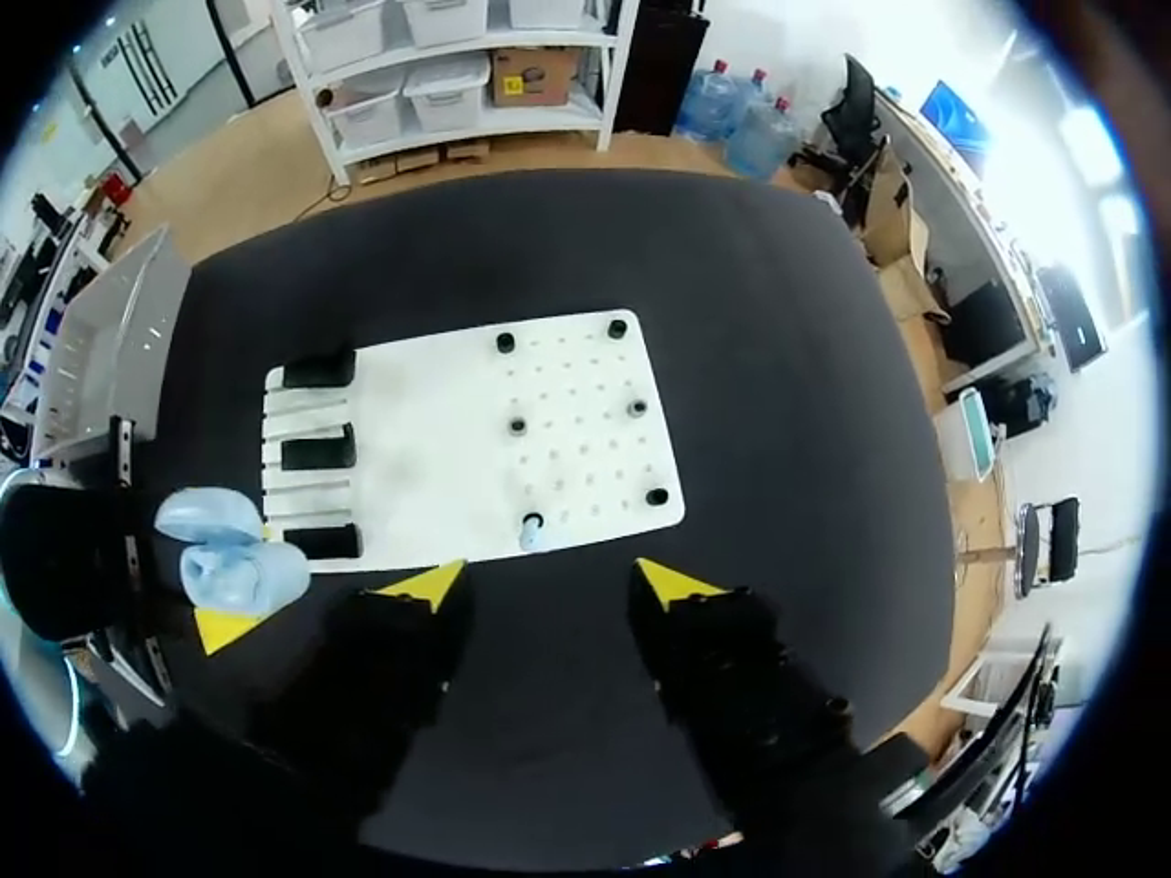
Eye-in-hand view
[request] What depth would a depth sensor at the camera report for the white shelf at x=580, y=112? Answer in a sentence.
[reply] The white shelf at x=580, y=112 sits about 123.5 centimeters away.
